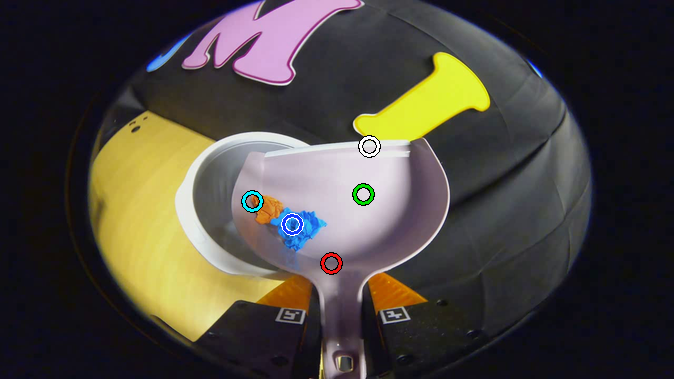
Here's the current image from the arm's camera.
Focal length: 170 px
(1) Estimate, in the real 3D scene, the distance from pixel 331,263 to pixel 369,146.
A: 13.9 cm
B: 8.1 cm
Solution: A
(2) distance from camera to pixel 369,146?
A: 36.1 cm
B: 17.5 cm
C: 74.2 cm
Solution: B
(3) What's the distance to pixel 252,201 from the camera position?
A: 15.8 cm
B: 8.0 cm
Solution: A
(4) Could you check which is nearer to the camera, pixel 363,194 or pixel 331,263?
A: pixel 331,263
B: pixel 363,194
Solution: A
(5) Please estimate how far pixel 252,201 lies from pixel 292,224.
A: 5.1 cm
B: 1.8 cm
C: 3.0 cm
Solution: A
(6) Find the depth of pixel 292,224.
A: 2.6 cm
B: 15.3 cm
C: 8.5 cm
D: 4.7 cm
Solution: B
